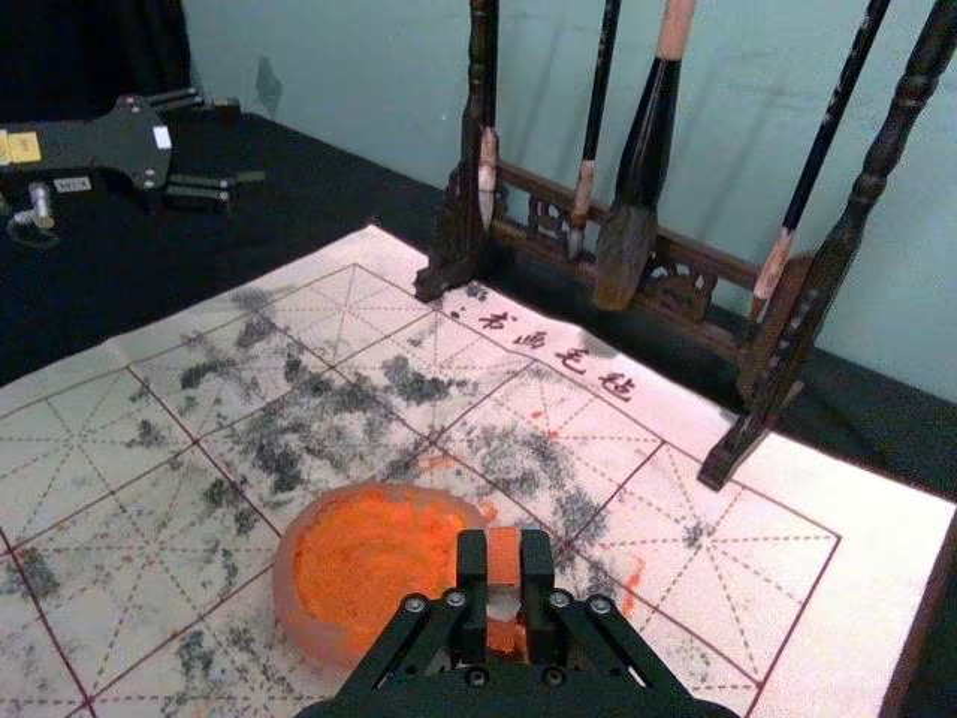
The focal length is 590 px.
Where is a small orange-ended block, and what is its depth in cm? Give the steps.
Location: (503, 537)
Opposite edges: (503, 527), (503, 587)
Size in the image = 587 - 527 = 60 px
Real size ≈ 1.5 cm
Distance from the camera = focal length * real size / size in the image = 590 * 1.5 / 60 = 14.8 cm
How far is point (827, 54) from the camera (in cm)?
35.0
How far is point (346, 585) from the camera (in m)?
0.265
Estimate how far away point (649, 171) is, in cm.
30.3
